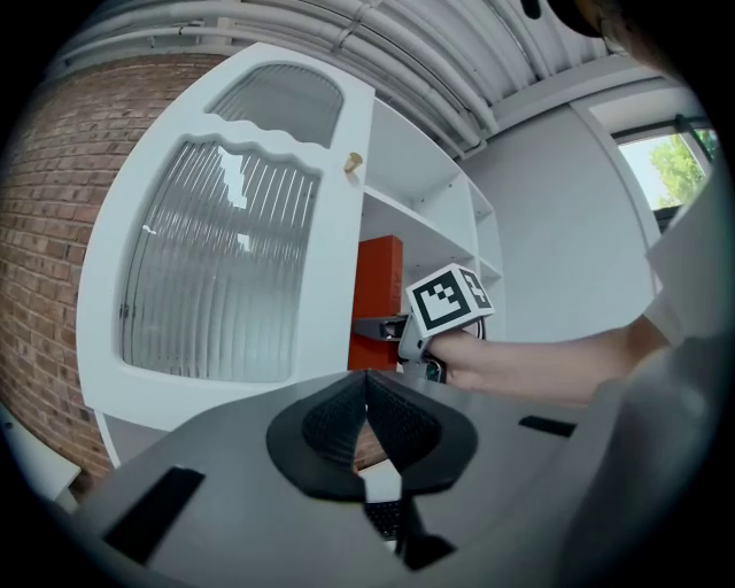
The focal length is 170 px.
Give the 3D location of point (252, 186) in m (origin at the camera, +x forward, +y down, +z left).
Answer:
(0.150, -0.113, 0.123)

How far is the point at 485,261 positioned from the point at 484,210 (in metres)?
0.343

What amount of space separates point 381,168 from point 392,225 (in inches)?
13.55

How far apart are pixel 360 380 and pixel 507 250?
1.172 meters

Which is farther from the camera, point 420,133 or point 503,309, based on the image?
point 503,309

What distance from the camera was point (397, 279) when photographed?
0.273 m

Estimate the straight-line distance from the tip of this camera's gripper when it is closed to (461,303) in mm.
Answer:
117

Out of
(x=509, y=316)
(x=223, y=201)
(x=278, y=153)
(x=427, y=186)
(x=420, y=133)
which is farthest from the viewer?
(x=509, y=316)

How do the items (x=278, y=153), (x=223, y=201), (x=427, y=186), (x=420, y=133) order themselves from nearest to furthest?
(x=223, y=201)
(x=278, y=153)
(x=420, y=133)
(x=427, y=186)

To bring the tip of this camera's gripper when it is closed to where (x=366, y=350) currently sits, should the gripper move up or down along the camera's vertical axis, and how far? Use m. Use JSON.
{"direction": "down", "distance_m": 0.043}

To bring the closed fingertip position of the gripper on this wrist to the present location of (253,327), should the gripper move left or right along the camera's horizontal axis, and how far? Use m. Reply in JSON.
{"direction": "left", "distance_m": 0.116}

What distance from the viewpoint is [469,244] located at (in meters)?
0.461

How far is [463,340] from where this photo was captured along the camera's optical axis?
18.2 centimetres

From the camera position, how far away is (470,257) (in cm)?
45.4

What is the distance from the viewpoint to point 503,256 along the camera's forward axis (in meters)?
0.875

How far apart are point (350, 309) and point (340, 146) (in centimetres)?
22.9

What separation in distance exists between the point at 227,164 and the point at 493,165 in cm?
151.8

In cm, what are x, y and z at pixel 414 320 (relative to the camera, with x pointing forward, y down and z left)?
(20.0, 3.6, -5.6)

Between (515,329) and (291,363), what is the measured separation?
1095mm

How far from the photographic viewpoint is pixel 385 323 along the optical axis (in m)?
0.235

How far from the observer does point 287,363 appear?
15.6 centimetres

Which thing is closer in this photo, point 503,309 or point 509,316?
point 503,309

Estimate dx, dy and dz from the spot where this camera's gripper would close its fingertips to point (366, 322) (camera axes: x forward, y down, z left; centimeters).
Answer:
(14.8, -0.6, 0.8)

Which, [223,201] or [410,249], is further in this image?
[410,249]

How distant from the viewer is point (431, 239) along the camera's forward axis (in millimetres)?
379

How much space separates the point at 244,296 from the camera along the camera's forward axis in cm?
14.4

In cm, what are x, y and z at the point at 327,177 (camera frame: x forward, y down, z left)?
(19.2, -14.2, 4.9)
